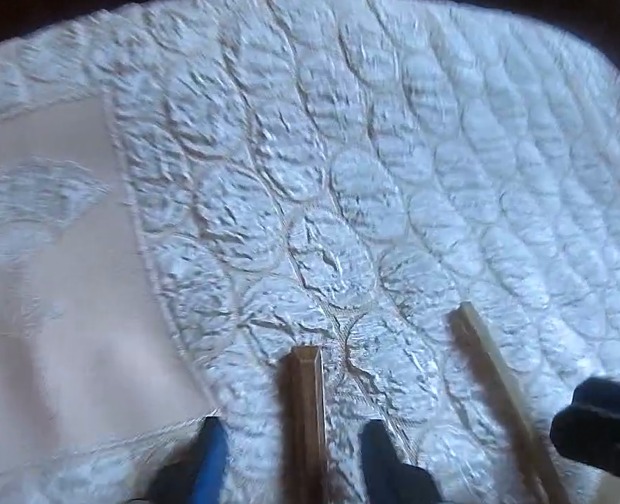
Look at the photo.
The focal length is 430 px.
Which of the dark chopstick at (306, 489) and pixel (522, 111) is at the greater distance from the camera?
pixel (522, 111)

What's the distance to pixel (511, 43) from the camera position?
about 240 mm

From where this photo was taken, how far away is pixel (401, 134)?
about 194 mm

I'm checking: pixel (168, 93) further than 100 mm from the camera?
yes

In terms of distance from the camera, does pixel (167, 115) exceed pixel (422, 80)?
no

